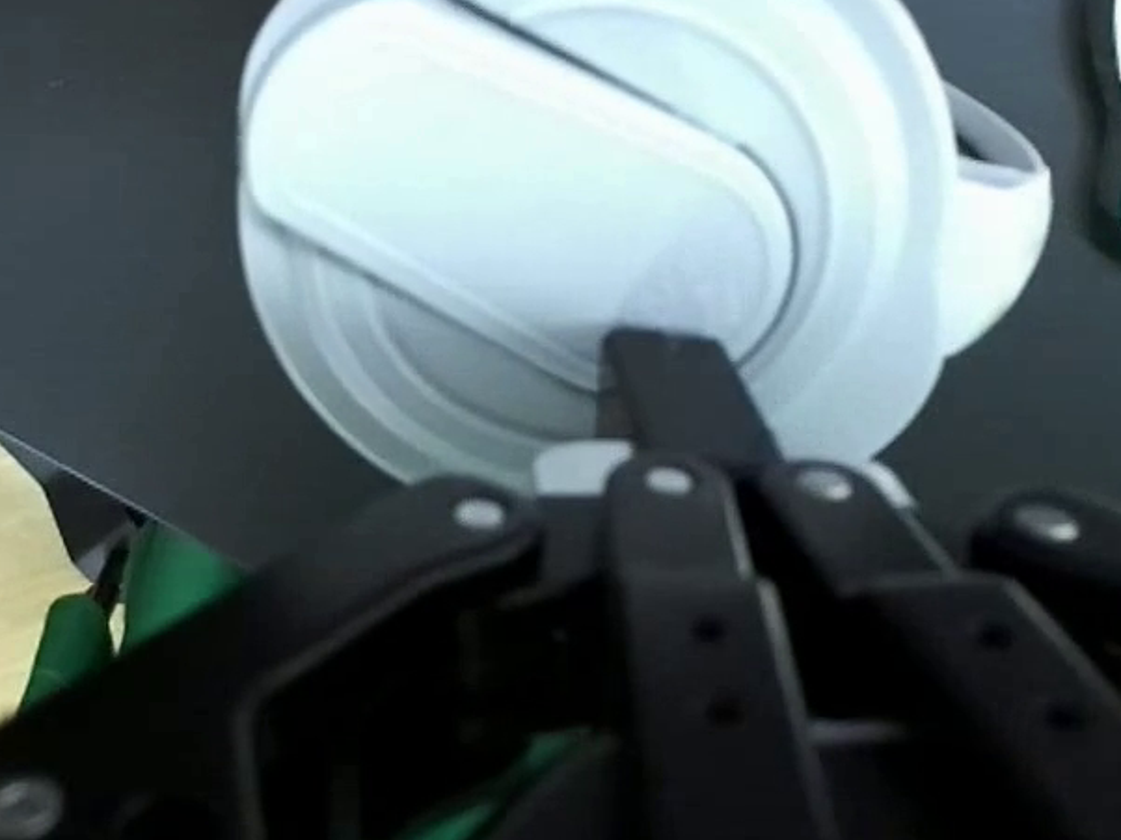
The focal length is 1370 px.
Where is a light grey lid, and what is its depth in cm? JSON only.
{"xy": [846, 62], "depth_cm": 16.0}
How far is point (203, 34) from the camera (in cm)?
40.1
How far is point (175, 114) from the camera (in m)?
0.410
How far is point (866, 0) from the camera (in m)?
0.158
